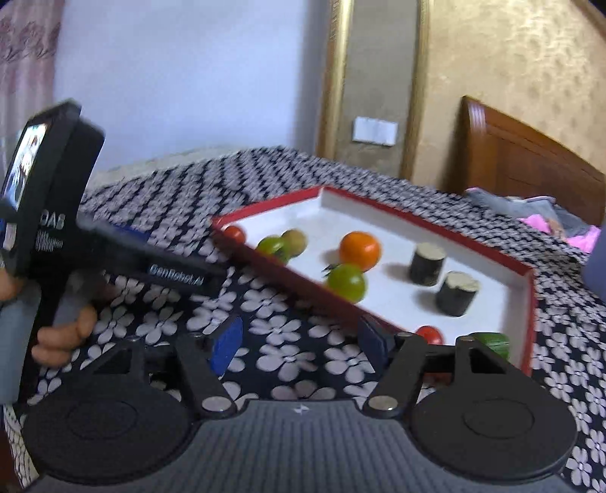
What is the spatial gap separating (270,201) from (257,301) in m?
0.158

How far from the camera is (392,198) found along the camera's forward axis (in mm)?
519

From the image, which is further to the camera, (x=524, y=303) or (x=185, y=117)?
(x=185, y=117)

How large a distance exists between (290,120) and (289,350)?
1.032m

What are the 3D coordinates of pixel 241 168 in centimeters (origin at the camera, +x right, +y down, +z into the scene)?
(-13.8, -19.7, 62.8)

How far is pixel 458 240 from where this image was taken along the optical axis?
0.999 feet

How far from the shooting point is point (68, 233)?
0.363 feet

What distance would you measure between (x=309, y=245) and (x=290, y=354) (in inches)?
6.33

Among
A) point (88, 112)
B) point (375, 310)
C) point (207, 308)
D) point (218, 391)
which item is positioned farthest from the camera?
point (88, 112)

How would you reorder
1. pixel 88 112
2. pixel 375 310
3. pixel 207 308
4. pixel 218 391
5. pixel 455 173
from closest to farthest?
pixel 218 391, pixel 207 308, pixel 375 310, pixel 88 112, pixel 455 173

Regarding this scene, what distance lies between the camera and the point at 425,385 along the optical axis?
0.158 meters

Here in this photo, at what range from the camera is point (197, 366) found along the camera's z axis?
0.233ft

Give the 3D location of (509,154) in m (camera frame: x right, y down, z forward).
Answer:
(1.003, -0.473, 1.028)

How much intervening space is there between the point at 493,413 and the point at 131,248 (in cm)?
16.8

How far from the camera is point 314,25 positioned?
84.3 centimetres

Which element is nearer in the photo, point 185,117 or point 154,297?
point 154,297

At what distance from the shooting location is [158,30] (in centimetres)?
73.6

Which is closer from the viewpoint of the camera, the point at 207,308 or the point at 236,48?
the point at 207,308

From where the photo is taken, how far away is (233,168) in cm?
62.1

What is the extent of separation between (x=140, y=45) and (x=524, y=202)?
5.927 feet

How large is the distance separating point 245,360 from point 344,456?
143 millimetres

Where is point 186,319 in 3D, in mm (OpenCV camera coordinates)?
(-86, 49, 198)

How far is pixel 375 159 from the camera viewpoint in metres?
1.057
